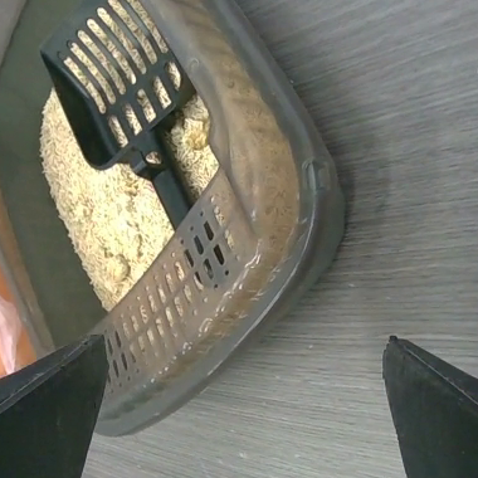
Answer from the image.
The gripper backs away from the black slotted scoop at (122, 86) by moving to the right.
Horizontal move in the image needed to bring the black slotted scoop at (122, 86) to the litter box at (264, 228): right.
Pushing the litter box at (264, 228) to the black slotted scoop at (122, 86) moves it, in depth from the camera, farther
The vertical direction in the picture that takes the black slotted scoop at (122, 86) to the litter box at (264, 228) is down.
